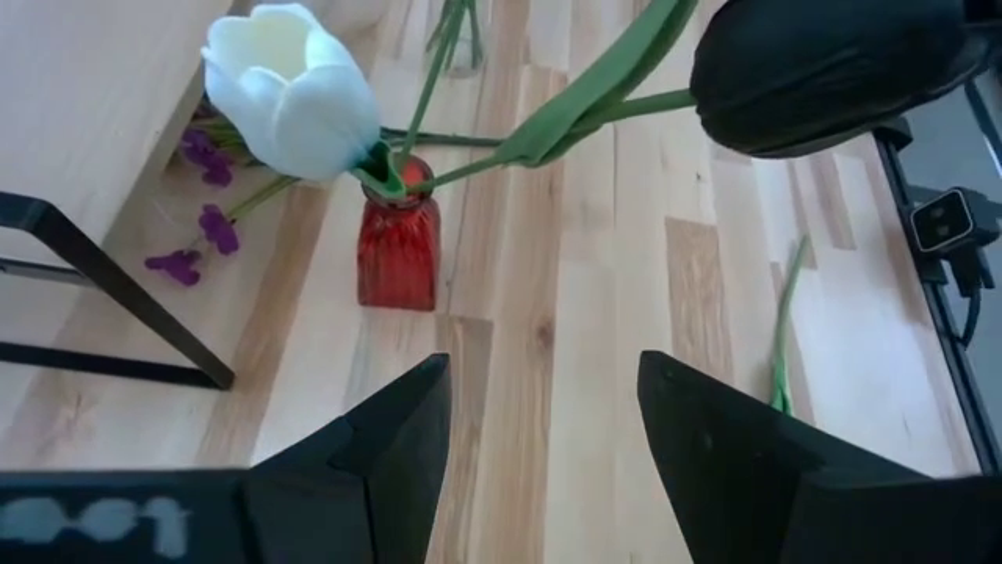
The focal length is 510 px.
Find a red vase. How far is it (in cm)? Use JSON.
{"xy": [401, 221], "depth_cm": 28.4}
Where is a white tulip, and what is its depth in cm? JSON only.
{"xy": [287, 86], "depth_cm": 11.0}
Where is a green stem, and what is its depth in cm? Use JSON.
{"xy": [450, 32], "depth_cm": 45.7}
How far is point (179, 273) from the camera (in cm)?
32.8
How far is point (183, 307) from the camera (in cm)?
32.4
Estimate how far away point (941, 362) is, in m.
0.403
